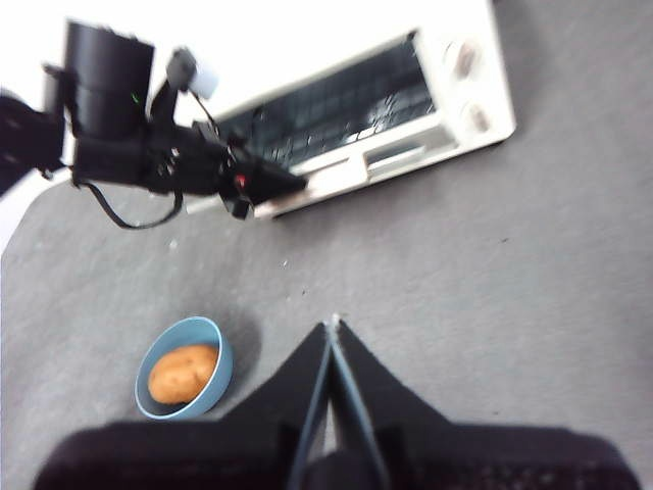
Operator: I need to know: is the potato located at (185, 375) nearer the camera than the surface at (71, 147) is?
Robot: No
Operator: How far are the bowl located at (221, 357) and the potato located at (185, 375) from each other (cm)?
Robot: ~4.6 cm
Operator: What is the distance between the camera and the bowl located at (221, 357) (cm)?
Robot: ~50.8 cm
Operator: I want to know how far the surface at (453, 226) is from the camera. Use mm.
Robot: ~538 mm
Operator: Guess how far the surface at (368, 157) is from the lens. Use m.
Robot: ~0.583 m
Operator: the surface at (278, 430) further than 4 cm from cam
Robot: Yes
